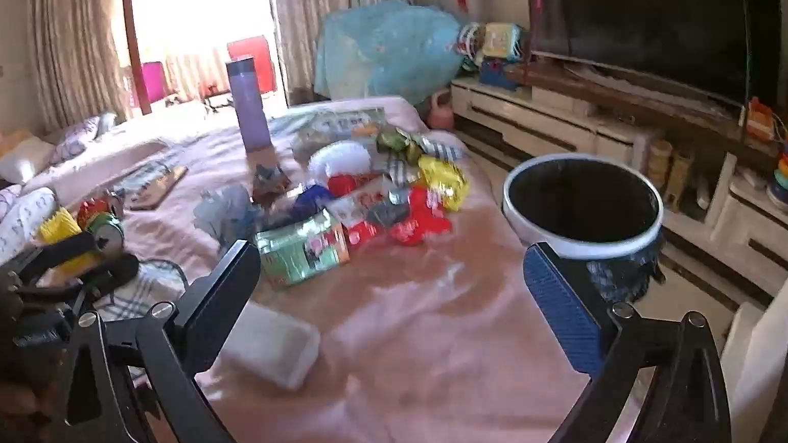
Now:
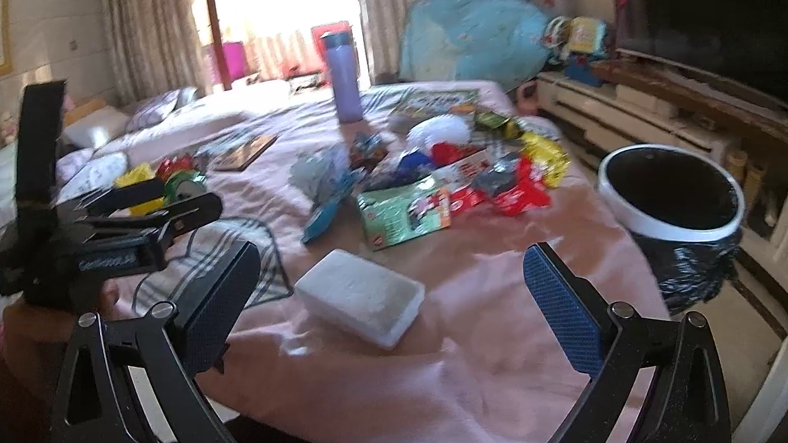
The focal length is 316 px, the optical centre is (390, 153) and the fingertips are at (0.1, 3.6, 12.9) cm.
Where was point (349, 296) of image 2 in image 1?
[251, 343]
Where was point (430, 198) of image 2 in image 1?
[324, 235]
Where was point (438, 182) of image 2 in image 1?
[334, 217]
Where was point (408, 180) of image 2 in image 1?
[305, 216]
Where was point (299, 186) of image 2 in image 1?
[203, 228]
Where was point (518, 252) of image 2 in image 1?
[418, 283]
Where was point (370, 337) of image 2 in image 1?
[275, 381]
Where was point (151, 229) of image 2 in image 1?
[66, 304]
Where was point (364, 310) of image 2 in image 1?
[265, 356]
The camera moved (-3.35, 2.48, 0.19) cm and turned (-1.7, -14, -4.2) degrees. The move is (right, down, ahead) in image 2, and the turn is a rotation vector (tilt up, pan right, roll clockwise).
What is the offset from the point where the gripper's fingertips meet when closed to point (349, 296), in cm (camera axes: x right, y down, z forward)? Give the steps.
Same point in image 1: (251, 343)
Lens distortion: too large to triangulate
Depth ≈ 19.0 cm
Right of the camera ≈ -2.7 cm
Down from the camera ≈ 9.4 cm
Offset = (right, down, depth) − fingertips = (-2.7, 9.4, 19.0) − (0.1, 3.6, 12.9) = (-2.8, 5.8, 6.1) cm
Would the fingertips close on that exact spot? no
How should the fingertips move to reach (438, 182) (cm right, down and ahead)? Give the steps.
Same point in image 1: (334, 217)
Lens distortion: too large to triangulate
Depth ≈ 30.2 cm
Right of the camera ≈ 4.7 cm
Down from the camera ≈ 2.9 cm
Offset = (right, down, depth) − fingertips = (4.7, 2.9, 30.2) − (0.1, 3.6, 12.9) = (4.6, -0.7, 17.3) cm
Would the fingertips close on that exact spot? no
